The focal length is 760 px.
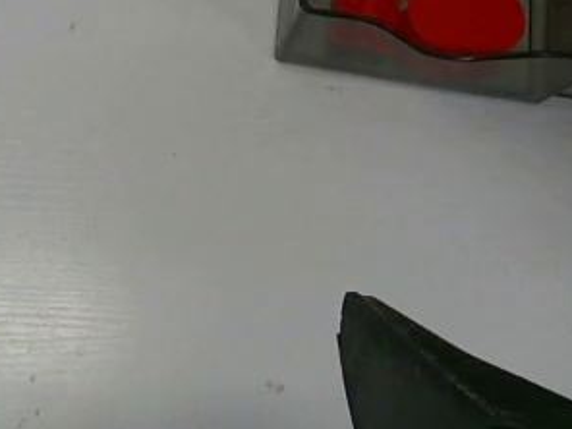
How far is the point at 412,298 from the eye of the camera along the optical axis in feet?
1.33

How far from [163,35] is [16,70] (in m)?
0.08

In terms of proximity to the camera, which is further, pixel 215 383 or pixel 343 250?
pixel 343 250

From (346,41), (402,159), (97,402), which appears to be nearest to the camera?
(97,402)

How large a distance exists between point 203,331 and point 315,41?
0.511 ft

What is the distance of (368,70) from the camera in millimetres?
419

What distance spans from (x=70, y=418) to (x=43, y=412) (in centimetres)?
1.3

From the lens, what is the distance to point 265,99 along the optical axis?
40.7 centimetres

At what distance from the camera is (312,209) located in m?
0.40

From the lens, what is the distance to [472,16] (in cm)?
40.8

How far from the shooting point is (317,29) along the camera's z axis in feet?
1.24

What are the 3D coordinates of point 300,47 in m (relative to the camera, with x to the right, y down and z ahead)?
(0.006, -0.086, 0.396)

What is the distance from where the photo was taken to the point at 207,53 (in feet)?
1.32

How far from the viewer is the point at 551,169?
0.44 meters

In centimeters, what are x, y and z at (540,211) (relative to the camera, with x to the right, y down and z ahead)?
(13.4, -0.1, 43.3)

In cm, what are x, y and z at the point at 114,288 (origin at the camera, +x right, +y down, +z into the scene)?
(-8.4, 3.7, 36.5)

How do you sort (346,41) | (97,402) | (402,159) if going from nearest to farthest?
1. (97,402)
2. (346,41)
3. (402,159)

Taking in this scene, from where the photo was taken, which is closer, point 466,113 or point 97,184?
point 97,184

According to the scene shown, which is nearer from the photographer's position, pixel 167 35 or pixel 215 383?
pixel 215 383

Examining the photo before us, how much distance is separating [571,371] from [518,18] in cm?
18.4

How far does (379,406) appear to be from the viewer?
0.411ft

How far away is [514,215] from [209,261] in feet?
0.55
